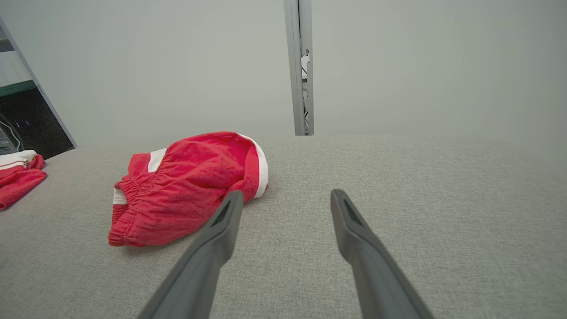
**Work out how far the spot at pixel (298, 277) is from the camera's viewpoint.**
approximately 0.183 metres

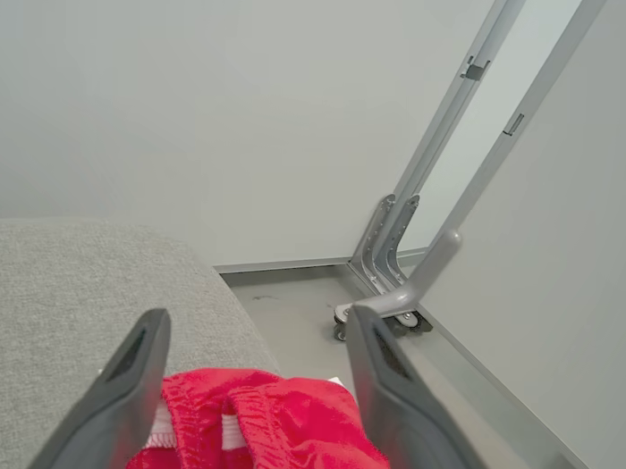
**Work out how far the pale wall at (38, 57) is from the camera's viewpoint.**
approximately 0.438 metres

